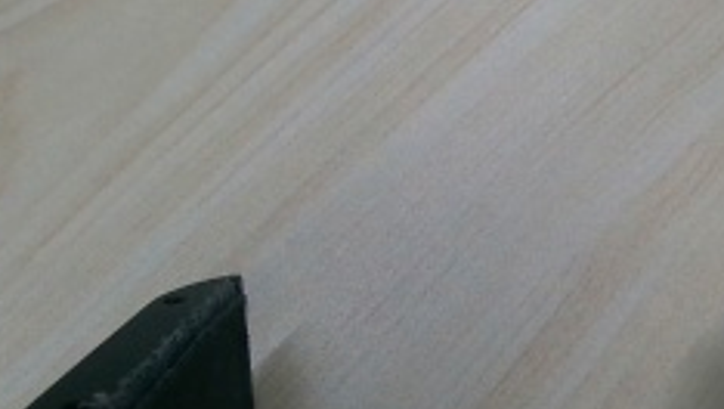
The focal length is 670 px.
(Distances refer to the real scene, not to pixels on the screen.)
distance between the spot at pixel (x=413, y=367) and the spot at pixel (x=32, y=147):
8 cm
closer: the spot at pixel (x=481, y=100) or the spot at pixel (x=413, y=367):
The spot at pixel (x=413, y=367)
direct distance the spot at pixel (x=481, y=100)–the spot at pixel (x=106, y=333):
8 cm
depth of the spot at pixel (x=202, y=131):
13 cm
